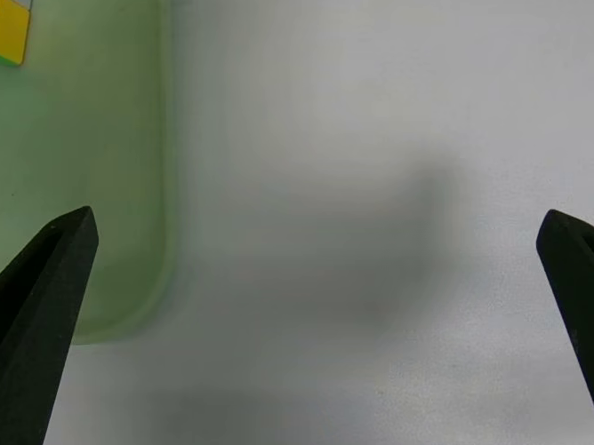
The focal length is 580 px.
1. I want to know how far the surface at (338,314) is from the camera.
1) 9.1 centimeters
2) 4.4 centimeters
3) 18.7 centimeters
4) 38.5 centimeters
3) 18.7 centimeters
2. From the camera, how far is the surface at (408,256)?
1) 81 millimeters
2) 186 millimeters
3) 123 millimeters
2) 186 millimeters
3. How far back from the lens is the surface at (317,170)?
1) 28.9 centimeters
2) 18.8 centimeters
2) 18.8 centimeters
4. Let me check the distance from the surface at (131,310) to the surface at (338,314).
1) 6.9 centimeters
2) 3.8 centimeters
1) 6.9 centimeters
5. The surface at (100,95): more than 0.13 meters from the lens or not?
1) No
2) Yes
2) Yes
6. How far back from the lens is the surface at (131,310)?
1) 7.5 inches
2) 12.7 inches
1) 7.5 inches
